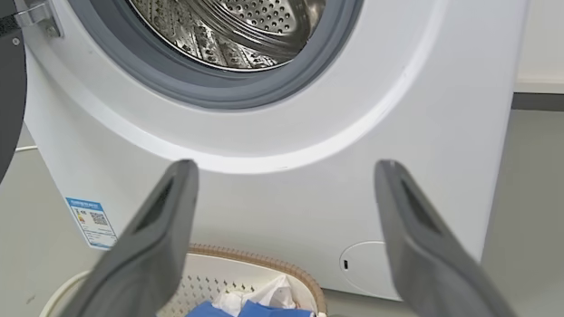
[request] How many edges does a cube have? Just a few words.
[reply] 12 edges
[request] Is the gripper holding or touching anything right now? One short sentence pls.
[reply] No, the gripper is open and holding nothing.
[request] Can you tell how far the spot at [259, 152] is from the camera? Reply in plain English.
[reply] 545 mm.
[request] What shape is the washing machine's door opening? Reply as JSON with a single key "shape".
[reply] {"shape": "round"}
[request] Depth of the small blue label located at [92, 224] from the viewer? Reply in plain English.
[reply] Estimated at 724 mm.
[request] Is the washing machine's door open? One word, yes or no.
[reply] Yes
